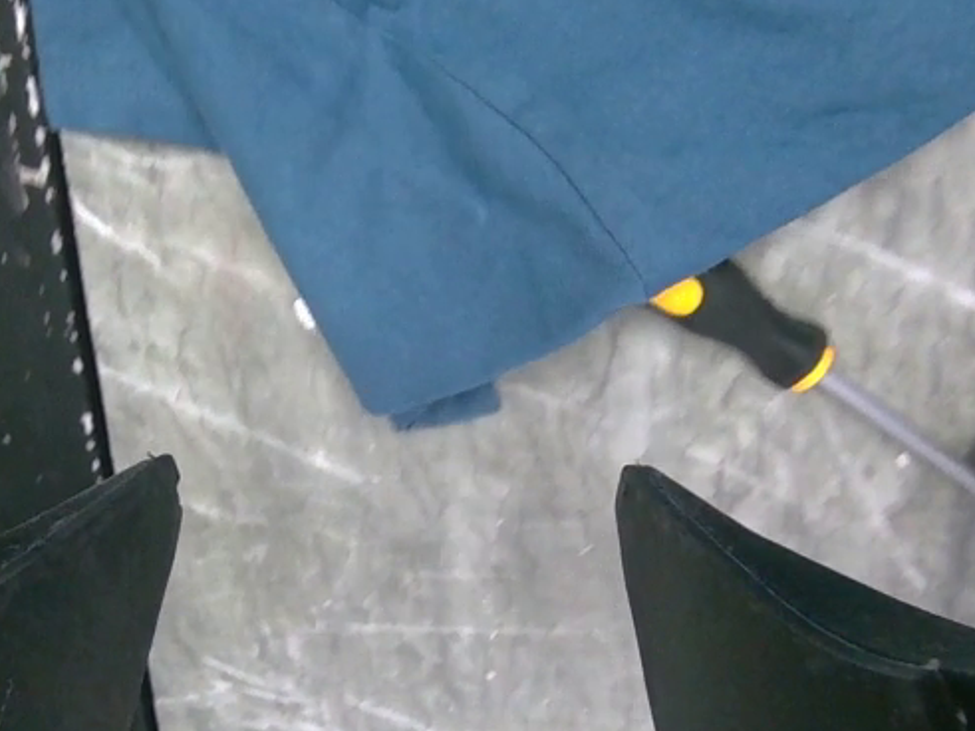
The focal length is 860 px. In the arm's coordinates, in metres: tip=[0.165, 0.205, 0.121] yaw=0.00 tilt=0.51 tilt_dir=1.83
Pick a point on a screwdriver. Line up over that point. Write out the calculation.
Screwdriver: at (717, 306)
Where the gripper would land: (451, 331)
Error right in the picture ≈ 0.070 m
Error up in the picture ≈ 0.002 m
Picture right, in the arm's axes = (cos(yaw), sin(yaw)) = (cos(0.00), sin(0.00)) = (1.000, 0.000)
Picture up, in the arm's axes = (-sin(yaw), cos(yaw)) = (0.000, 1.000)
Move = error right × picture right + error up × picture up = 0.070 × (1.000, 0.000) + 0.002 × (0.000, 1.000) = (0.070, 0.002) m
Target = tip + move = (0.165, 0.205) + (0.070, 0.002) = (0.235, 0.207) m
Distance to move = √(0.070² + 0.002²) = 0.070 m
Lined up to begin with (within 0.02 m)? 0.070 ≥ 0.02, so no
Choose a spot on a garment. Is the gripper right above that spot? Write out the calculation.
Garment: at (525, 94)
Where the gripper would land: (451, 331)
Error right in the picture ≈ 0.017 m
Error up in the picture ≈ 0.058 m
Picture right, in the arm's axes = (cos(yaw), sin(yaw)) = (cos(0.00), sin(0.00)) = (1.000, 0.000)
Picture up, in the arm's axes = (-sin(yaw), cos(yaw)) = (0.000, 1.000)
Move = error right × picture right + error up × picture up = 0.017 × (1.000, 0.000) + 0.058 × (0.000, 1.000) = (0.017, 0.058) m
Target = tip + move = (0.165, 0.205) + (0.017, 0.058) = (0.182, 0.263) m
Distance to move = √(0.017² + 0.058²) = 0.060 m
Lined up (within 0.02 m)? 0.060 ≥ 0.02, so no
